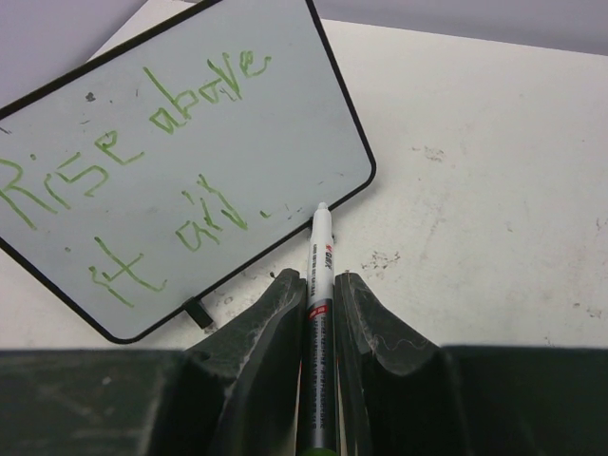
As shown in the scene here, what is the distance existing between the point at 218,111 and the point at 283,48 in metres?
0.07

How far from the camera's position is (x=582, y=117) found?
428 millimetres

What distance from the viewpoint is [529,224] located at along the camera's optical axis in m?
0.38

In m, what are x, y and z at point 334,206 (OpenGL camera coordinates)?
(0.032, 0.021, -0.413)

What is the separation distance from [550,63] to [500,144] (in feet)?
0.48

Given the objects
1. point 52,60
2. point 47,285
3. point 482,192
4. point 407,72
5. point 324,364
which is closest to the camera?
point 324,364

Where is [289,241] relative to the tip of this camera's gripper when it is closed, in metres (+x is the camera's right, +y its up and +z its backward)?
(-0.020, 0.004, -0.278)

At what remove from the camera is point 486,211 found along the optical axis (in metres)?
0.40

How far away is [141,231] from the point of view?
1.140 feet

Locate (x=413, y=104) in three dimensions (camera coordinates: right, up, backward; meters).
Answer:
(0.133, 0.149, -0.490)

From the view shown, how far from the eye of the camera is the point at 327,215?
0.18 meters

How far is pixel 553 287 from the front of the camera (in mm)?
343

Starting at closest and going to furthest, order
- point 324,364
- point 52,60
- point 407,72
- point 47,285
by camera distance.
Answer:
point 324,364
point 47,285
point 407,72
point 52,60

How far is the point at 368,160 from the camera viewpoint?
0.41 metres

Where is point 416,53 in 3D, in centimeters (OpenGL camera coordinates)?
(15.0, 23.2, -53.8)

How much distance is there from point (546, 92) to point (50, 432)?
54.8 centimetres

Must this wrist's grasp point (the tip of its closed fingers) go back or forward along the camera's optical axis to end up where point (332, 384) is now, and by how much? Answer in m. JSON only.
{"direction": "back", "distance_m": 0.043}

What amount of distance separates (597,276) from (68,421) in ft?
1.35

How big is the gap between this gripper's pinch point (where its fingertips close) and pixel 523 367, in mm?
120

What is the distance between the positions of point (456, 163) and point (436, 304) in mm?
162

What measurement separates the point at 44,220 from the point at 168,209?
0.289 ft

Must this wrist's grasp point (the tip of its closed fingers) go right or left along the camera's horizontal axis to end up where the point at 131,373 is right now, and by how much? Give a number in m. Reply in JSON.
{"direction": "left", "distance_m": 0.019}

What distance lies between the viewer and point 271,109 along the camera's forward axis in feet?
1.15

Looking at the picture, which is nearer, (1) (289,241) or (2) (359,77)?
(1) (289,241)

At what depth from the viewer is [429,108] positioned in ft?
1.58

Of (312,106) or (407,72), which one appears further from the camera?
(407,72)

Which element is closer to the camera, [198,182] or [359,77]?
[198,182]
